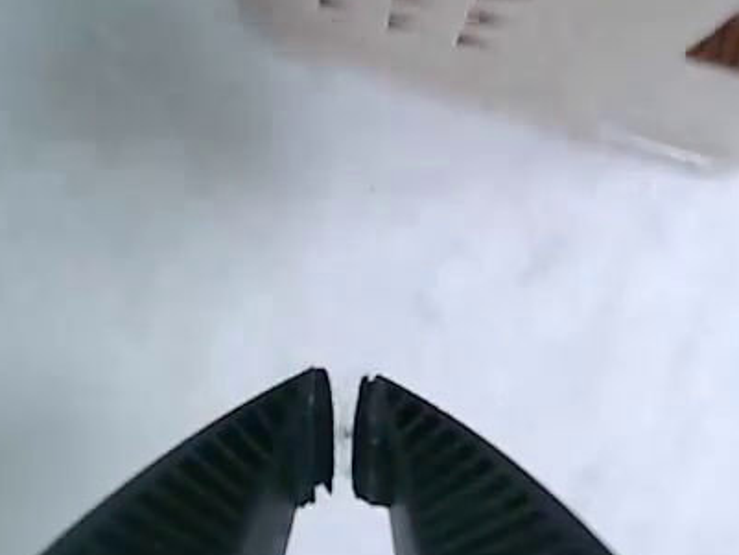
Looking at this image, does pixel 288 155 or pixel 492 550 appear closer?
pixel 492 550

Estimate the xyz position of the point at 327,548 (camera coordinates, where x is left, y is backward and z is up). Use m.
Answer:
(0.011, -0.220, -0.070)

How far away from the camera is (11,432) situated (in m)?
0.216

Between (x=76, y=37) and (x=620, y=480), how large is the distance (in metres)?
0.183

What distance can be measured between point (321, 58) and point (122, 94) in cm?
5.3

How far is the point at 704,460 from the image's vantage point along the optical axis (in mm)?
222

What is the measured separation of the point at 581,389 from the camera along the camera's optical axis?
0.724 feet

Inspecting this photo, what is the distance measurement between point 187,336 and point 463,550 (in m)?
0.139

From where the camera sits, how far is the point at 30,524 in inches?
8.53

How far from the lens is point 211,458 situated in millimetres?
109

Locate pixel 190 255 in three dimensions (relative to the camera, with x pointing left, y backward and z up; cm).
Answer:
(4.7, -21.8, 0.6)

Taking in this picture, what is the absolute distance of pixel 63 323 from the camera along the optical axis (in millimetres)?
217

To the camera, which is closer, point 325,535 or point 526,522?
point 526,522

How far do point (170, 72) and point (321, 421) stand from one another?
126 mm

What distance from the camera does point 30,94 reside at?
8.54 inches

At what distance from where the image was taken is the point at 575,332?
22.1cm

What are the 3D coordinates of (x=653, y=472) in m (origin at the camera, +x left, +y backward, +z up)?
(-0.073, -0.222, -0.051)

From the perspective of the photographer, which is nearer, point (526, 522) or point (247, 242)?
point (526, 522)

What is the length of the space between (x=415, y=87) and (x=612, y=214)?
0.202 ft

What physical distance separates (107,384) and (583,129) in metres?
0.140

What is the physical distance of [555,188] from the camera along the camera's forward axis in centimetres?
22.0
